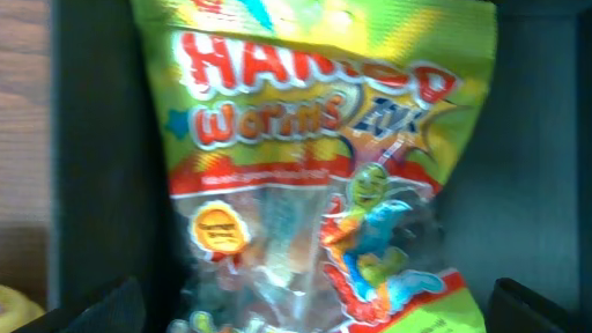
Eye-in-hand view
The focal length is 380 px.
What's the additional depth of the point at x=360, y=186 compared with the point at x=79, y=4? Round it. Reply in plain English.
4cm, approximately.

The point at x=368, y=153 and the point at x=337, y=257: distance? Round it. Reply in plain English.
I'd say 4cm.

Need depth of the point at x=563, y=65 from the camera. Round it. Reply in plain English.
I'd say 17cm.

Okay, the point at x=501, y=315 versus the point at x=368, y=153: which one's closer to the camera? Reply in plain English.
The point at x=501, y=315 is the nearer one.

Work out how far the point at x=9, y=113 is from the camera's viewpoint. Round it. Reply in plain English.
Approximately 17cm.

Estimate the real-world distance between the point at x=501, y=315 and the point at x=360, y=186. Round it. Reply in plain English.
~7cm

